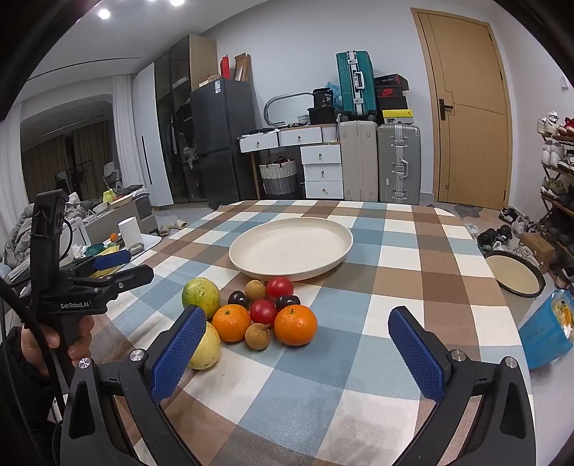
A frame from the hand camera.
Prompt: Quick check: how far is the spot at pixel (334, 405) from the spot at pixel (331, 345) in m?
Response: Roughly 0.068 m in a straight line.

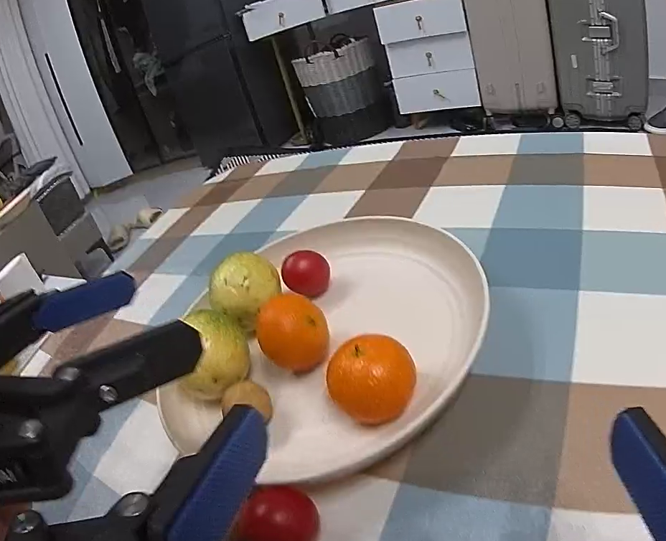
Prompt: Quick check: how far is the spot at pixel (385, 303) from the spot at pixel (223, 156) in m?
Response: Roughly 2.264 m in a straight line.

